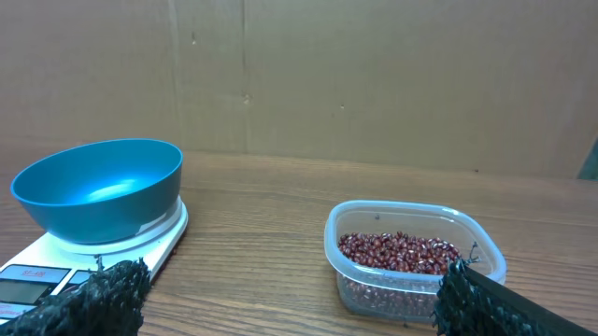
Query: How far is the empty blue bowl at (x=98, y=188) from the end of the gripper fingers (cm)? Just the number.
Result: 40.6
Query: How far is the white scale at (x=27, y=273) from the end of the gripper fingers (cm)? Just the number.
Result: 35.1
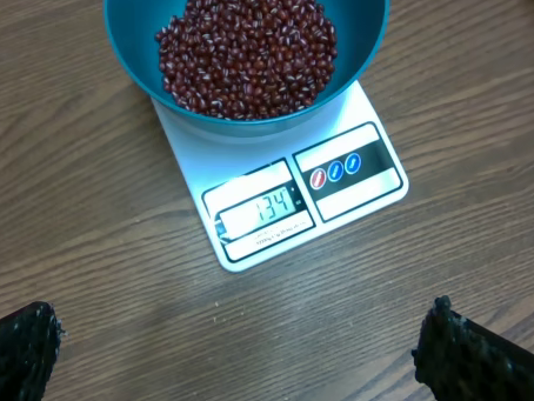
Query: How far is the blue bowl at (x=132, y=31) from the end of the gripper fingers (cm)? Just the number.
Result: 21.7
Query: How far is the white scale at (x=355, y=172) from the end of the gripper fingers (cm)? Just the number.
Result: 21.1
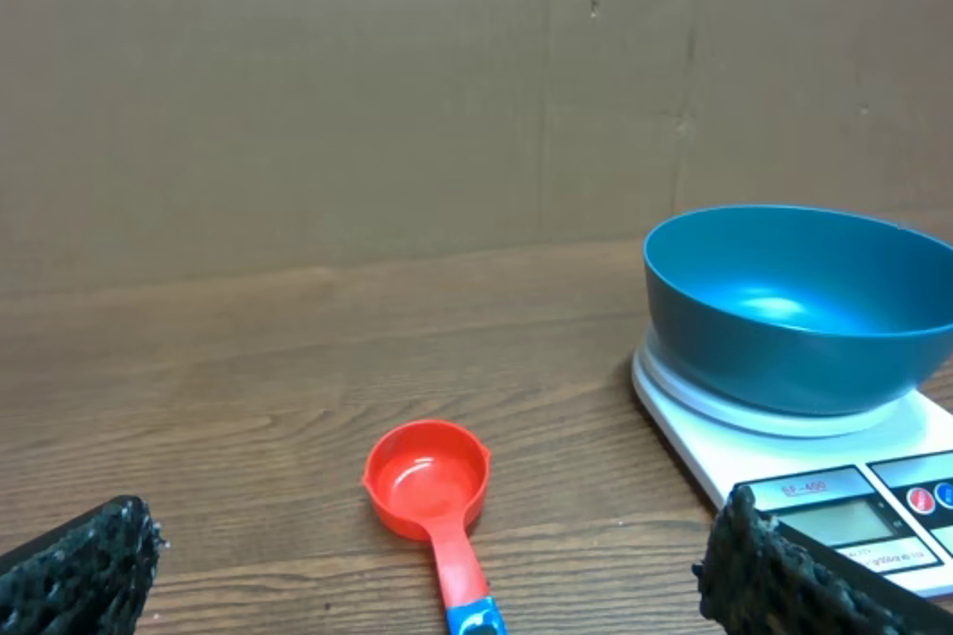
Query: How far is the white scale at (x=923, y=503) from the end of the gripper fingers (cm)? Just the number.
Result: 30.0
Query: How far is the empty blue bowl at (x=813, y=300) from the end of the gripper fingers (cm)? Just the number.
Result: 38.6
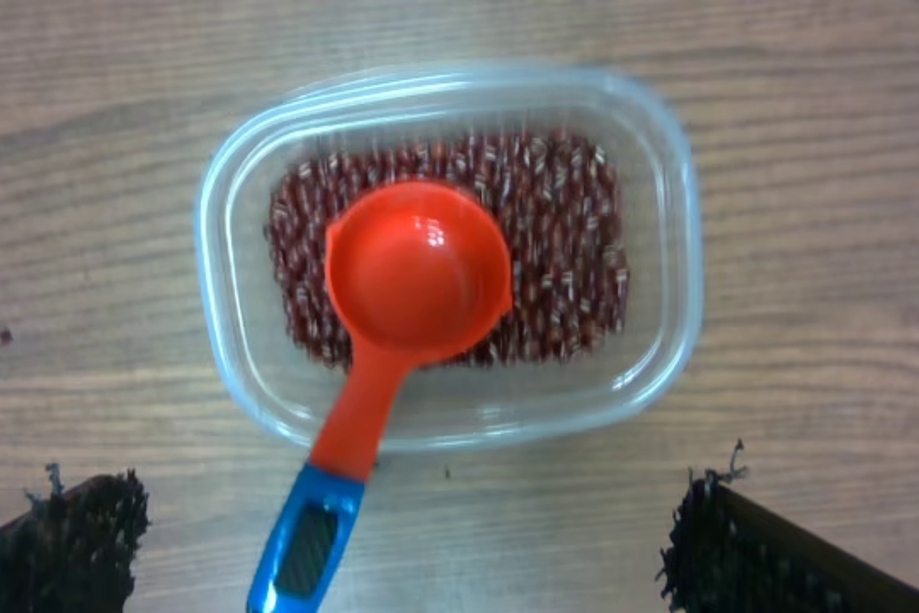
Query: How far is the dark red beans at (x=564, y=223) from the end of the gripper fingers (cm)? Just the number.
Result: 14.1
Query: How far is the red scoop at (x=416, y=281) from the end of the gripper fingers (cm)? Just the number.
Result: 11.0
